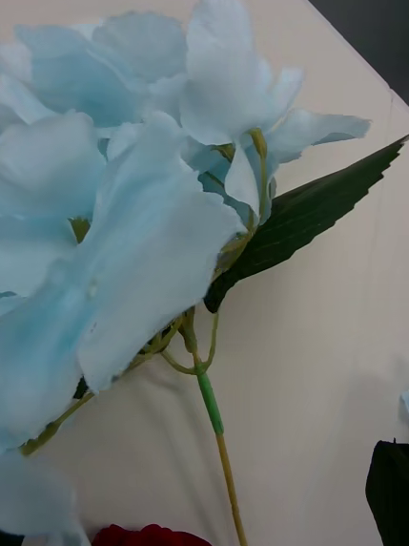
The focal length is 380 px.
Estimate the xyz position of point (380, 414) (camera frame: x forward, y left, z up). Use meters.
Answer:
(0.242, -0.114, -0.092)

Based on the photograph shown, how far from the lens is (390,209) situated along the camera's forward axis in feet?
0.889

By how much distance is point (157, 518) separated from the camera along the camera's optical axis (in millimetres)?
155

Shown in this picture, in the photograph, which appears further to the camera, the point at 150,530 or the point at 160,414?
the point at 160,414

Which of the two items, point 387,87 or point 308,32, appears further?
point 387,87

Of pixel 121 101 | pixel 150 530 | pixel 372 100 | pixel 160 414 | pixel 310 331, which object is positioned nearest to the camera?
pixel 121 101

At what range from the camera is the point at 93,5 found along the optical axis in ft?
0.525

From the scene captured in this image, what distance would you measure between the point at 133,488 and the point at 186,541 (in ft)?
0.092

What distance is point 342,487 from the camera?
0.711ft

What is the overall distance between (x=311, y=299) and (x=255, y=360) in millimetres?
53

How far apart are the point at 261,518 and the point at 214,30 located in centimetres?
20.4

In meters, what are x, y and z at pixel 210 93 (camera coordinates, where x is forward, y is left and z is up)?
(0.095, -0.001, 0.046)

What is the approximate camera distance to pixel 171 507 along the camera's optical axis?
6.24 inches

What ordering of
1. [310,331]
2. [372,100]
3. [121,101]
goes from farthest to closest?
[372,100], [310,331], [121,101]

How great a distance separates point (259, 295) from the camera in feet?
0.643

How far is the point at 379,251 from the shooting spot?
259 millimetres

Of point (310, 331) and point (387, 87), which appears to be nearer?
point (310, 331)

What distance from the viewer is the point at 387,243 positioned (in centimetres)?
26.5

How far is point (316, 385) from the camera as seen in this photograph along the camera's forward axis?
0.213 metres

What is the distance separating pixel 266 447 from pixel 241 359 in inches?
1.85

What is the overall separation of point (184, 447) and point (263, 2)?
9.79 inches

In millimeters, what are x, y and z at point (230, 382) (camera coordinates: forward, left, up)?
(181, -12, -53)

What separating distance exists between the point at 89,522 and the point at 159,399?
51 mm
